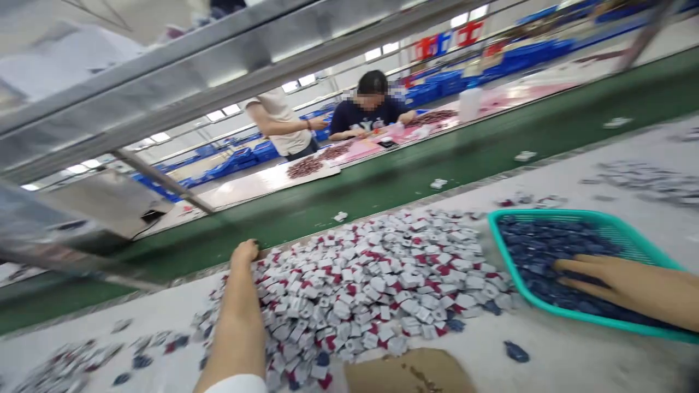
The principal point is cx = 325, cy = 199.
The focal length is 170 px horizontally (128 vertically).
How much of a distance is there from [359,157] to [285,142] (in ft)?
2.15

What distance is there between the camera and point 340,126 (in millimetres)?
1152

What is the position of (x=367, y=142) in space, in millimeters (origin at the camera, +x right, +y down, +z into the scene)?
(242, -432, 990)

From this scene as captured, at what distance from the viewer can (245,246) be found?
49.5cm

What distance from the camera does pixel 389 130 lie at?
95.8cm

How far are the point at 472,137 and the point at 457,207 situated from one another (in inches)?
21.16

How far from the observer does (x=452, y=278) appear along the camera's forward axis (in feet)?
0.91

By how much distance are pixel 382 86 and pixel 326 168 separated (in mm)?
658

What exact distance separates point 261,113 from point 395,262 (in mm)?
1111

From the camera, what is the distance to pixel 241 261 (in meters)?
0.41

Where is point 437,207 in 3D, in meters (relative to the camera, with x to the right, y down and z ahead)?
(0.287, 0.028, 0.443)

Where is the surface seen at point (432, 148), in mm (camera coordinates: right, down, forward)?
(448, -285, 724)

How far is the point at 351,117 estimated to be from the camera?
1.13 metres

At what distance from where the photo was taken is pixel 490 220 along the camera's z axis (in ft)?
1.10

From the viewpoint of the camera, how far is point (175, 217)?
1.05 meters

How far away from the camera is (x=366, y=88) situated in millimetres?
908
